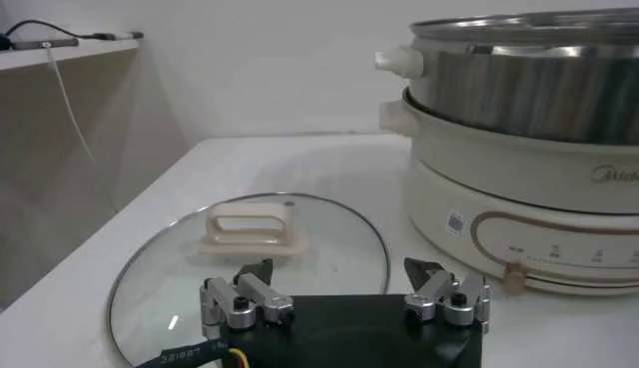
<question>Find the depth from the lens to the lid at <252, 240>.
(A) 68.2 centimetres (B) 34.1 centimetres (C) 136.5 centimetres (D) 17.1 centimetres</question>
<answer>(B)</answer>
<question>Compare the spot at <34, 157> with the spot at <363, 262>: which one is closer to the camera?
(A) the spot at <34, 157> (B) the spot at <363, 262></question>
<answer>(B)</answer>
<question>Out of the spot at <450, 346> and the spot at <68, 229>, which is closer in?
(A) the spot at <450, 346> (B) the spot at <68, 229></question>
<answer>(A)</answer>
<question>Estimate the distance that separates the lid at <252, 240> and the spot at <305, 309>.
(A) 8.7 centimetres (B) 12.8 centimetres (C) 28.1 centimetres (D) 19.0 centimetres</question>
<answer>(D)</answer>
